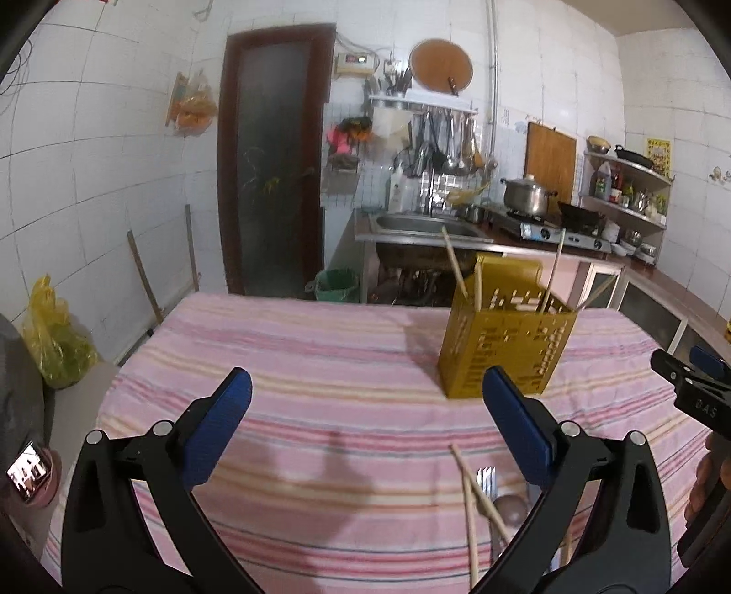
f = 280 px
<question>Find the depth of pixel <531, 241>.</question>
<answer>112.5 centimetres.</answer>
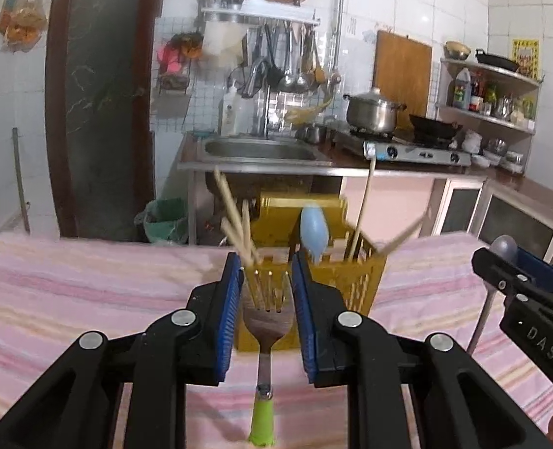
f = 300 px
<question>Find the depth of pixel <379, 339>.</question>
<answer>7.3 centimetres.</answer>
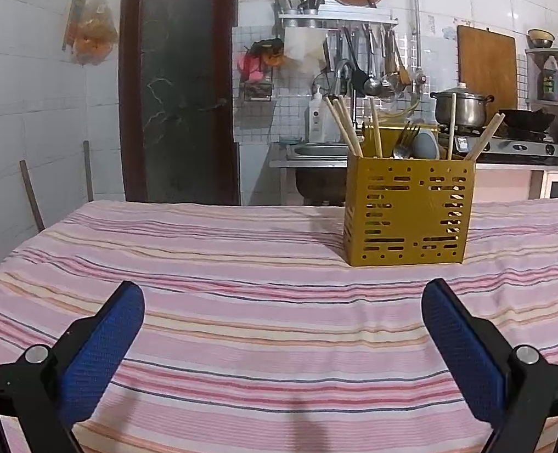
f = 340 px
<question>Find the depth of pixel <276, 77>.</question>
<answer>153.9 centimetres.</answer>
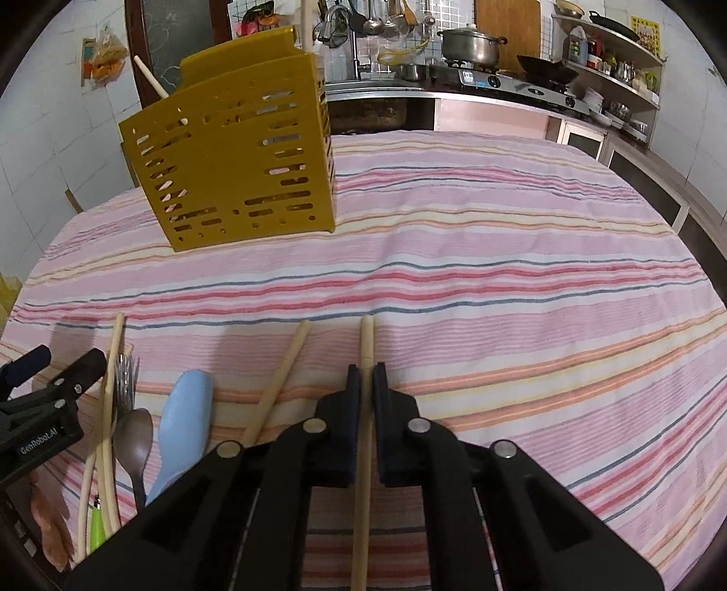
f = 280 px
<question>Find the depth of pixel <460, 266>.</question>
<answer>16.5 centimetres.</answer>
